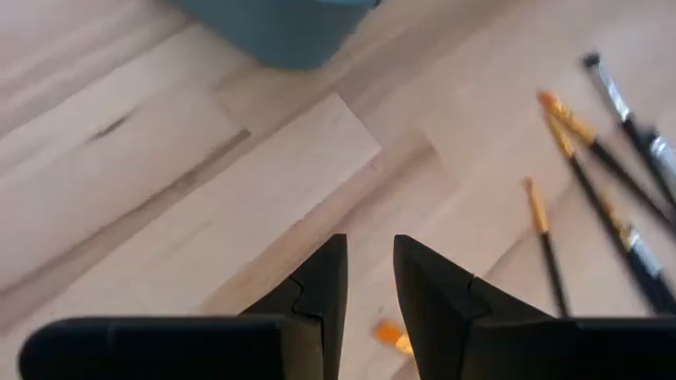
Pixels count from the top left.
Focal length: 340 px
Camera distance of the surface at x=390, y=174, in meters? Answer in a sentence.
From where the picture was taken, the surface at x=390, y=174 is about 0.183 m away.
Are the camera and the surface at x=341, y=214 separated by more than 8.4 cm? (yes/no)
yes
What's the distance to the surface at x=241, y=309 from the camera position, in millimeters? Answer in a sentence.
The camera is separated from the surface at x=241, y=309 by 157 mm.
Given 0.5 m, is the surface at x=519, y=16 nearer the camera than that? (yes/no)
yes
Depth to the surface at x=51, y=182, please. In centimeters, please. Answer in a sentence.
From the viewpoint of this photo, the surface at x=51, y=182 is 14.5 cm away.
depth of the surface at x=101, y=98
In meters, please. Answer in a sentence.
The surface at x=101, y=98 appears at a camera distance of 0.154 m.
